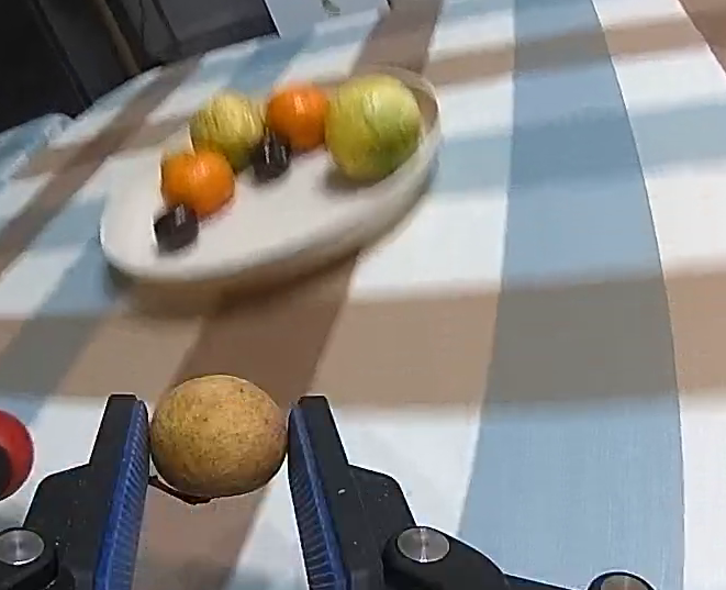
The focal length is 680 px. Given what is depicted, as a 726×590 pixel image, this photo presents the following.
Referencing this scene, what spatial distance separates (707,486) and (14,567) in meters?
0.175

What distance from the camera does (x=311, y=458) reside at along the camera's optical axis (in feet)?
0.343

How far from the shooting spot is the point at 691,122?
1.006ft

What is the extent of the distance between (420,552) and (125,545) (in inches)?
1.61

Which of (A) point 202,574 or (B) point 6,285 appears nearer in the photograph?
(A) point 202,574

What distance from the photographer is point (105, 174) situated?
0.498 metres

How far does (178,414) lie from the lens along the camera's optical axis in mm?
118

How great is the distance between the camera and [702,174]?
274 mm

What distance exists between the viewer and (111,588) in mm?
75

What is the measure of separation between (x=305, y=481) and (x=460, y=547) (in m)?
0.028

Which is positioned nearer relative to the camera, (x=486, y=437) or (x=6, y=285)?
(x=486, y=437)

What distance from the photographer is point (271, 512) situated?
21.0 cm

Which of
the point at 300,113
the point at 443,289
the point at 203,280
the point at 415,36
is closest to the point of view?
the point at 443,289

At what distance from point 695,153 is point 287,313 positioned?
0.675 feet

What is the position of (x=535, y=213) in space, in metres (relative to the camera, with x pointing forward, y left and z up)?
(0.291, -0.077, 0.034)

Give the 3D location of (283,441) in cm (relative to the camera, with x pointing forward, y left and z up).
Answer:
(12.5, 1.4, -2.8)

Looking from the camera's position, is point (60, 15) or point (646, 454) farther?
point (60, 15)

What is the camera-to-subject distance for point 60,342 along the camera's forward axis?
1.072 feet

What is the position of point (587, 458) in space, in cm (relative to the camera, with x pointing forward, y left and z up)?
(19.2, -6.9, -4.9)

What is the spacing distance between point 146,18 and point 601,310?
7.791 ft

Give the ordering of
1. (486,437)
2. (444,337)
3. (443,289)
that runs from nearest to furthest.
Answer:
1. (486,437)
2. (444,337)
3. (443,289)

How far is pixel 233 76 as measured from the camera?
58.8cm

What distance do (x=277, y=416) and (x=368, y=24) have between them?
52.9 cm
